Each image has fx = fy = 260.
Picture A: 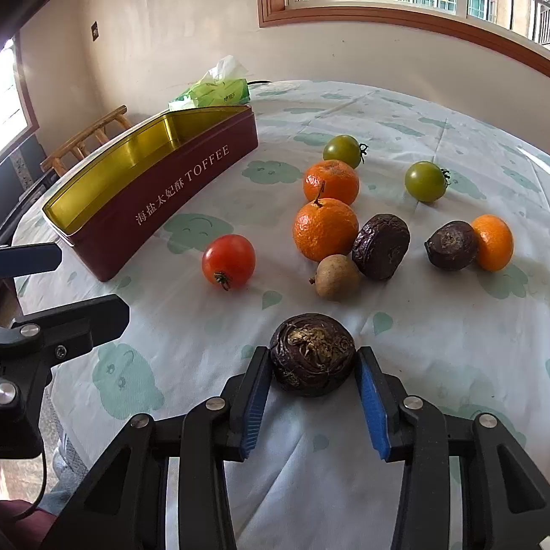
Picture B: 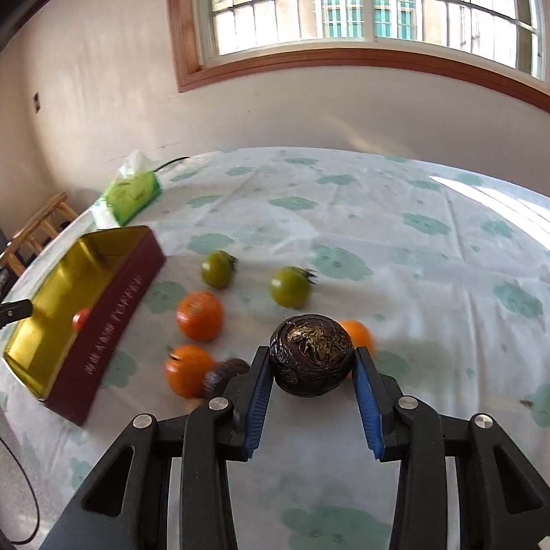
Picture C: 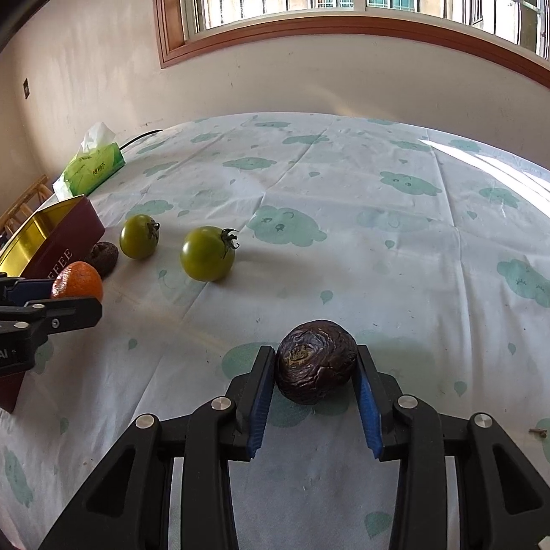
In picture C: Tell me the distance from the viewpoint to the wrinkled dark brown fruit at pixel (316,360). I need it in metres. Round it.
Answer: 0.10
